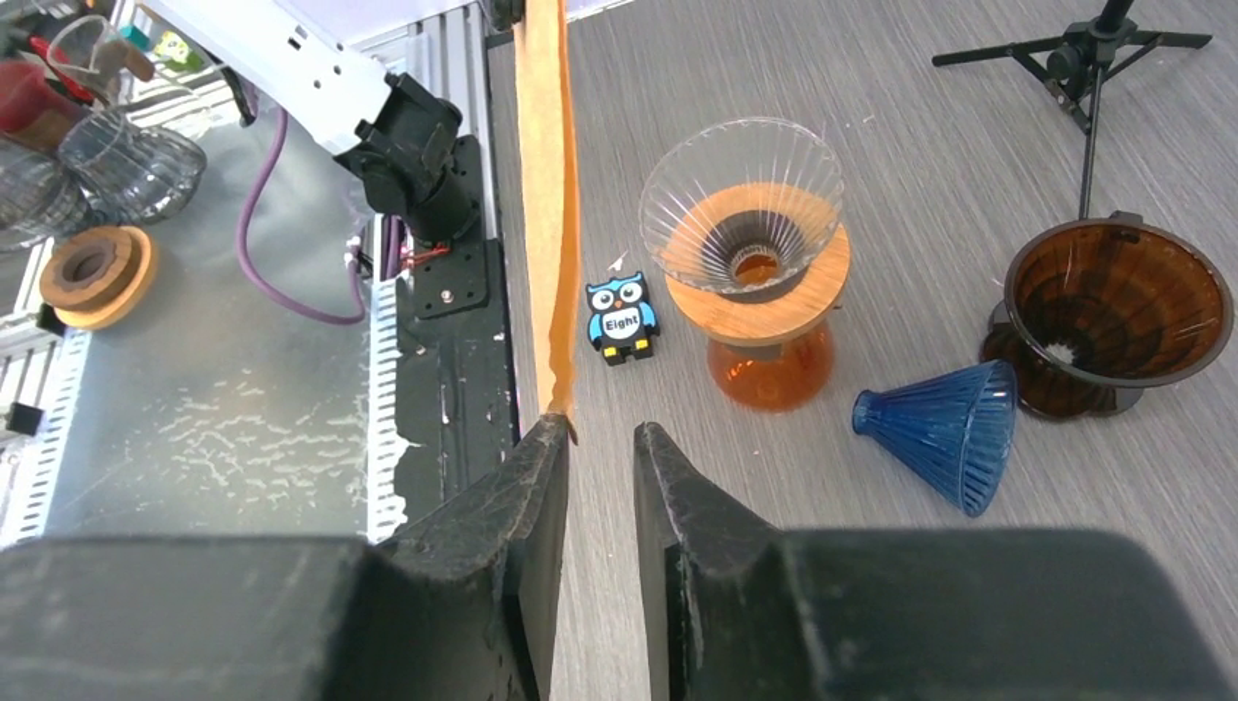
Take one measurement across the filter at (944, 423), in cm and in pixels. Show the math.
Real span ≈ 7.6 cm
Endpoints: (911, 468), (989, 362)
Span in pixels = sqrt((989 - 911)^2 + (468 - 362)^2) = 132 px
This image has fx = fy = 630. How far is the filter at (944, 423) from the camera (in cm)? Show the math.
Distance from the camera = focal length * real span / span in pixels = 630 * 7.6 / 132 = 36.3 cm
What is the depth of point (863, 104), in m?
0.542
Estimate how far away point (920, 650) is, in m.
0.031
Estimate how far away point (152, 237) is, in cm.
70.8
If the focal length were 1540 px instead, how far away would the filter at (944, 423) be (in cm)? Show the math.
Distance from the camera = focal length * real span / span in pixels = 1540 * 7.6 / 132 = 88.7 cm
